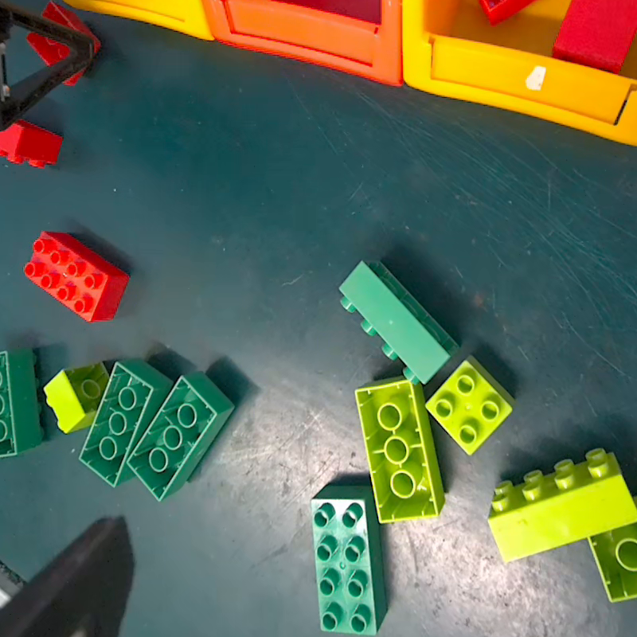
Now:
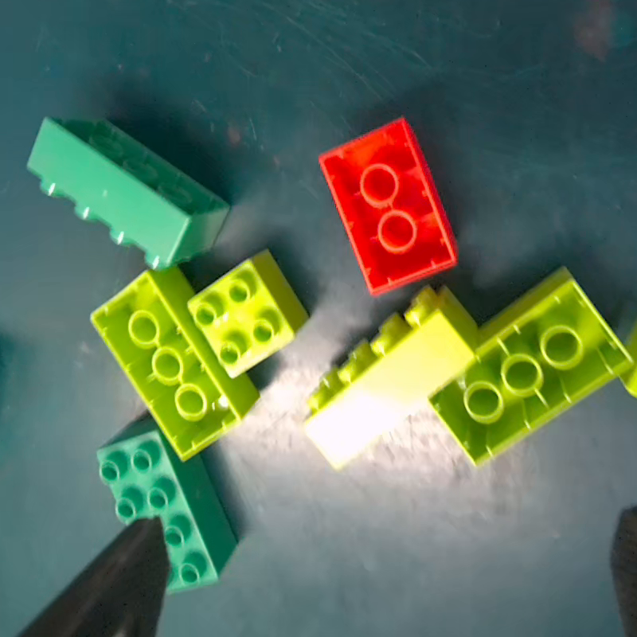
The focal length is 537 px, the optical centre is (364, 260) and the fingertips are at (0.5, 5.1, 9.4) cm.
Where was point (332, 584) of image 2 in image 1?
out of view
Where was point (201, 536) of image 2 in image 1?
[372, 594]
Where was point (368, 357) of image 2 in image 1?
[551, 487]
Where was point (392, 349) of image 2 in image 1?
[576, 489]
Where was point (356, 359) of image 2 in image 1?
[536, 485]
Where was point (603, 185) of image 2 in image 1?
out of view
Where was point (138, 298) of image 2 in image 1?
[392, 394]
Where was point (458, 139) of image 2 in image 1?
out of view
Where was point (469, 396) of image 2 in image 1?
[620, 546]
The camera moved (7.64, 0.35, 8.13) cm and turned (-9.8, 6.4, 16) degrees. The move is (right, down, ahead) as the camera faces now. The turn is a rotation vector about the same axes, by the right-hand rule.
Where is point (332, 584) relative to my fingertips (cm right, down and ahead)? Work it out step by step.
Same point in image 1: out of view, so can't triangulate
Estimated depth ~ 23.5 cm
Right of the camera ~ -1.4 cm
Down from the camera ~ 13.3 cm
From the fingertips = (right, down, depth) - fingertips = (-1.4, 13.3, 23.5) - (0.5, 5.1, 9.4) = (-1.9, 8.2, 14.1) cm
Would the fingertips close on that exact spot? no
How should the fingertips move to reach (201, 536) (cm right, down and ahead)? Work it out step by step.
Same point in image 1: (372, 594)
Lens distortion: small
With the camera's turn undone = (372, 594) rotated by (9.8, -6.4, -16) degrees = (386, 472)
Disparity in x = 386 - 201 = 185 px
Pixels from centre = 386 - 364 = 22 px
Depth = (focal length * move right - pixels from centre * move ahead) / disparity = (537 * 7.64 - 22 * 8.13) / 185 = (4102.68 - 178.86) / 185 = 3923.82 / 185 = 21.2 cm
Right of the camera ~ -6.5 cm
Down from the camera ~ 10.2 cm
From the fingertips = (right, down, depth) - fingertips = (-6.5, 10.2, 21.2) - (0.5, 5.1, 9.4) = (-7.0, 5.1, 11.8) cm
Would the fingertips close on that exact spot? no
